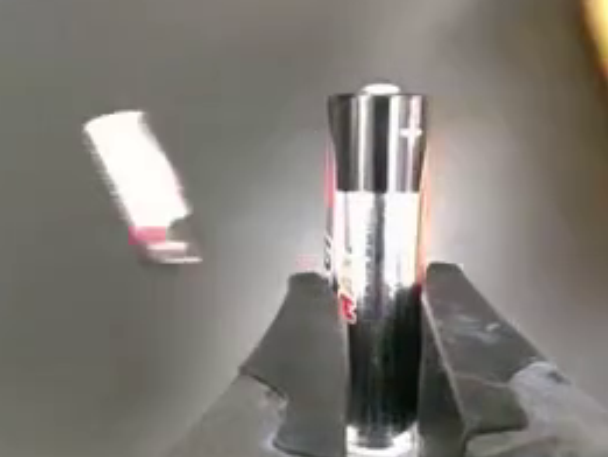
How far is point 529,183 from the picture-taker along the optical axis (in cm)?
28.9

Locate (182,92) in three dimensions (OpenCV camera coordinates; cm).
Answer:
(-4.3, -4.8, 26.2)

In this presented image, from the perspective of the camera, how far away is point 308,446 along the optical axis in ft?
0.208

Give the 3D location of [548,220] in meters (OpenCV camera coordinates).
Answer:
(0.091, -0.003, 0.289)

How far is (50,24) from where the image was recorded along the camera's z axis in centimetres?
25.4

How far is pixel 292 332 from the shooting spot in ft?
0.279

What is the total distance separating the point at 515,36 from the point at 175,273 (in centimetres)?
16.1

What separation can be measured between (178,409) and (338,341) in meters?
0.180

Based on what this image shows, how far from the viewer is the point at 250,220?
10.33 inches

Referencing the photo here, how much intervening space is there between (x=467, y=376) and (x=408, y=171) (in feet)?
0.144

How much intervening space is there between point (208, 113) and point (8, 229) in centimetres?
7.8

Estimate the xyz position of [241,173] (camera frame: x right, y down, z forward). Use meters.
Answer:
(-0.023, -0.019, 0.264)

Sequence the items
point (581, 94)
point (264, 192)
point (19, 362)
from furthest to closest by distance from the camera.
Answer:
point (581, 94) > point (264, 192) > point (19, 362)

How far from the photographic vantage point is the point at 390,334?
8.5 centimetres

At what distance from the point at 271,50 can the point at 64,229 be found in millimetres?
97

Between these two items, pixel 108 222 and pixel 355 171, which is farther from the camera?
pixel 108 222

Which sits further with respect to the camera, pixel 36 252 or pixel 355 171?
pixel 36 252

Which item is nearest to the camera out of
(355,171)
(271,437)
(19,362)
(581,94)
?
(271,437)

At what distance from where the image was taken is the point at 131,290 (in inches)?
9.85

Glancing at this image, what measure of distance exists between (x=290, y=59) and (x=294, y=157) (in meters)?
0.037

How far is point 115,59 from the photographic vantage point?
25.7 centimetres

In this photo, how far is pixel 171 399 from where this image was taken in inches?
9.81

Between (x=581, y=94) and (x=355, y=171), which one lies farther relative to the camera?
(x=581, y=94)
